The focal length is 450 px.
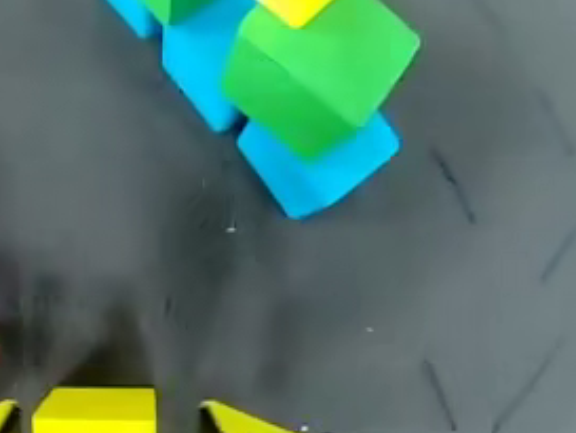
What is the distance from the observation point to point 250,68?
0.086 metres

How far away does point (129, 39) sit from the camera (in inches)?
5.12

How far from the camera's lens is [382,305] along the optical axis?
0.145 meters

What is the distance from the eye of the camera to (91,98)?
0.124m

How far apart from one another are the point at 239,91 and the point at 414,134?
0.083m

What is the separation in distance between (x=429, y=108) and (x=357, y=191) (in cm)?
4.7

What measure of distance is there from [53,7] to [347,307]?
13.8cm

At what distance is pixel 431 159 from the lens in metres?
0.157

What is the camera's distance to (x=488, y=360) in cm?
15.8

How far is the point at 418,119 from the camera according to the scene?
15.8 centimetres

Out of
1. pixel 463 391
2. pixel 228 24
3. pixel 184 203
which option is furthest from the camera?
pixel 463 391

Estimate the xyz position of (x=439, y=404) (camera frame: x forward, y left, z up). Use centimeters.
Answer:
(14.9, -6.1, -6.5)

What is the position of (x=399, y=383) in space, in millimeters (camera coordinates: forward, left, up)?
(144, -42, -55)

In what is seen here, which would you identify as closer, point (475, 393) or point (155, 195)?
point (155, 195)

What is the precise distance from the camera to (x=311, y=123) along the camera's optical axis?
0.089 metres

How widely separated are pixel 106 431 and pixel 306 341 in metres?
0.069

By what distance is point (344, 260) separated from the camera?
142 millimetres

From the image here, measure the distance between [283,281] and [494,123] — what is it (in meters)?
0.114

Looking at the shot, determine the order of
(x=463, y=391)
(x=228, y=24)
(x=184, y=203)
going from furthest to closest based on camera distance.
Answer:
(x=463, y=391) → (x=184, y=203) → (x=228, y=24)

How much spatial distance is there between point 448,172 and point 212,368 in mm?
108

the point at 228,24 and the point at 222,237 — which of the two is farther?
the point at 222,237

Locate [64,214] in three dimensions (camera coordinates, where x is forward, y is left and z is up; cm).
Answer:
(11.8, 6.4, 0.1)

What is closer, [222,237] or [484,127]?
[222,237]
